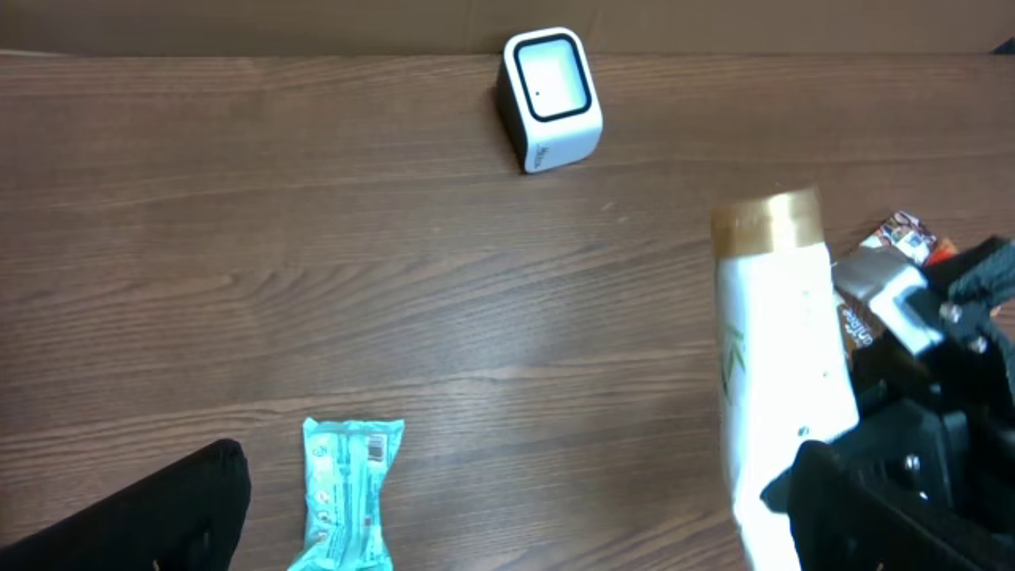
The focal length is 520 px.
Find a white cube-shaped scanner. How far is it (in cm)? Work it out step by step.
Position in the image: (547, 102)
Endpoints: (528, 34), (565, 163)
Apparent size = sqrt((565 - 528)^2 + (163 - 34)^2) = 134 px
Real size ≈ 13.7 cm
Depth = focal length * real size / apparent size = 520 * 13.7 / 134 = 53.2 cm
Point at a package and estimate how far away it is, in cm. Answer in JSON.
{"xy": [351, 449], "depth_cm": 43.9}
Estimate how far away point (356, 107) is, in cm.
56.9
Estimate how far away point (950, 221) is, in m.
0.670
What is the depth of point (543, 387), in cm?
50.9
